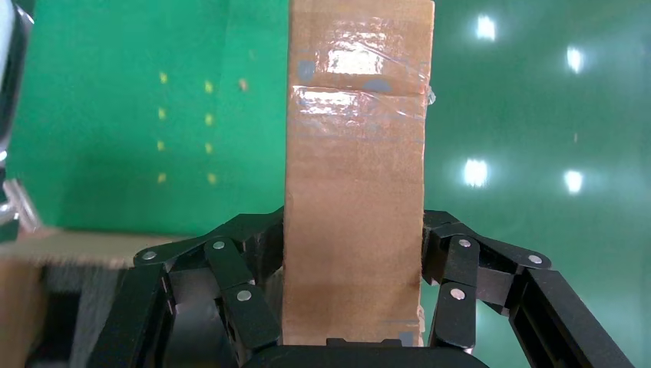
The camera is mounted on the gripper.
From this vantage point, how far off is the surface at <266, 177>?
It's 21.6 inches away.
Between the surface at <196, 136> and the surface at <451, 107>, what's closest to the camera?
That's the surface at <196, 136>.
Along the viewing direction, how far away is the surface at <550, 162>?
I'd estimate 27.8 inches.
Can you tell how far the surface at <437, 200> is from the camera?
Its depth is about 24.9 inches.
